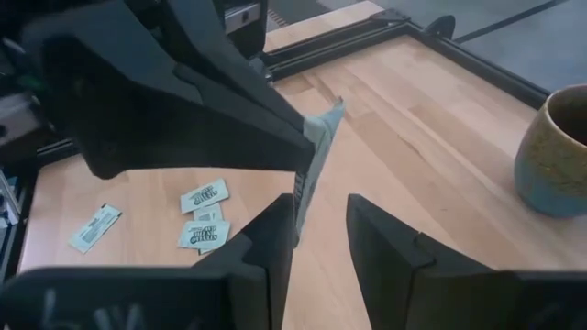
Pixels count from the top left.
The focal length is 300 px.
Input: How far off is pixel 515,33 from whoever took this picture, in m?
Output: 2.197 m
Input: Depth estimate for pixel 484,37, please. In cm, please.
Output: 222.5 cm
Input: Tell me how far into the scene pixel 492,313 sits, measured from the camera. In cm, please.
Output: 4.2 cm
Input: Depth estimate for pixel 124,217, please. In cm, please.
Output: 39.3 cm
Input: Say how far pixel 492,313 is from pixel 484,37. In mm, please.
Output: 2786 mm
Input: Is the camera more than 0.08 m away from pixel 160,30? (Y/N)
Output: Y
